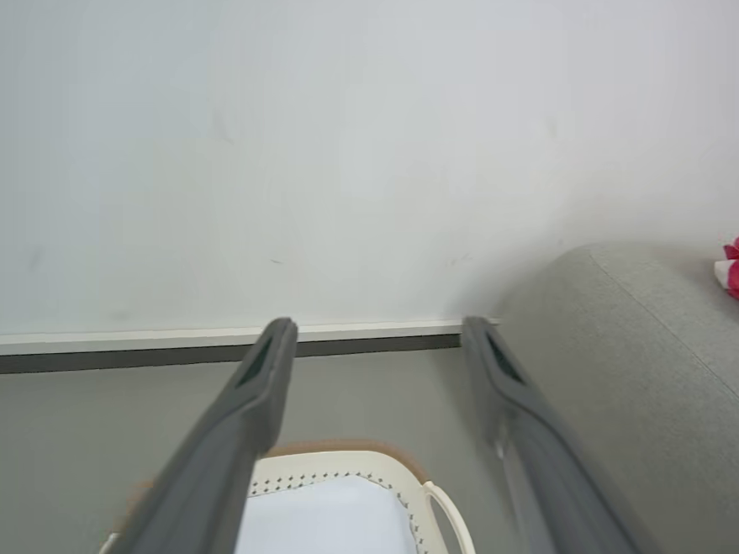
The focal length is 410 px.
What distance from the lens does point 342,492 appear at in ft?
1.489

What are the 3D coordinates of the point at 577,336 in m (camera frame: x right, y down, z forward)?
(0.261, 0.075, 0.510)

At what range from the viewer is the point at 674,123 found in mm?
625

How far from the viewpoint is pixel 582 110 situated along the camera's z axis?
56.9 centimetres

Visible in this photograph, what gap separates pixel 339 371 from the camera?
27.61 inches

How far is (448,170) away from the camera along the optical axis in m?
0.567

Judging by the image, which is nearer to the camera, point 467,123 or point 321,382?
point 467,123

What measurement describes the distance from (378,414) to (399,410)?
0.126 feet

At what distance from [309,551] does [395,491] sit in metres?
0.110

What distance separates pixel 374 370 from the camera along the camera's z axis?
2.376ft

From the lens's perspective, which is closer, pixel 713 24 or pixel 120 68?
pixel 120 68

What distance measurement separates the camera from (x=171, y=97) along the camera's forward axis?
1.378ft

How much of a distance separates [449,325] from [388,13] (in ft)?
1.665

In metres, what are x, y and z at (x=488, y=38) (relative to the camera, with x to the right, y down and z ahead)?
(0.135, -0.272, 0.476)

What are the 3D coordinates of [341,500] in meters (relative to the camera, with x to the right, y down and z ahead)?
(-0.031, 0.253, 0.450)

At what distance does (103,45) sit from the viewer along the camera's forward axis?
1.243 feet

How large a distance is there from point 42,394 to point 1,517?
165mm

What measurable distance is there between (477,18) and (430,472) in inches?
23.20

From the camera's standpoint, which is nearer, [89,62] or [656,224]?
[89,62]

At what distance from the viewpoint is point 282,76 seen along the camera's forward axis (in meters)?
0.439

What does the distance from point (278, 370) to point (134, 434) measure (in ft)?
1.841

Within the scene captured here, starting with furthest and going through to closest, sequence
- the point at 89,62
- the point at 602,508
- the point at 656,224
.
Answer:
the point at 656,224 → the point at 89,62 → the point at 602,508

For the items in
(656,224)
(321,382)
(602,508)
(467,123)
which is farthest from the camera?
(656,224)
